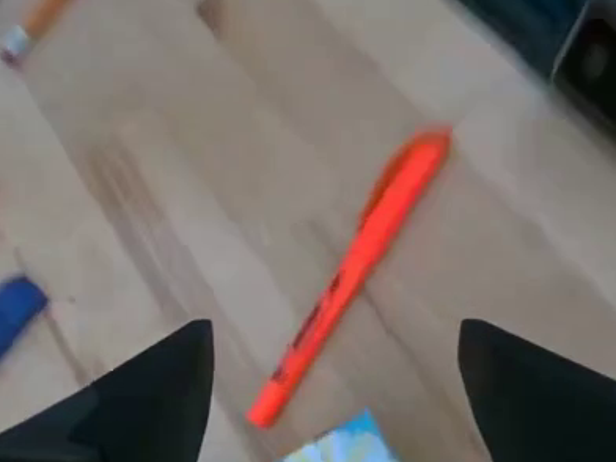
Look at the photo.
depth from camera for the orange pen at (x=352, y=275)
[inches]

7.6

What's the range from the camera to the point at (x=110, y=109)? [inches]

9.9

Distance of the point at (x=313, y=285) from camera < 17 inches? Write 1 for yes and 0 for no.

1

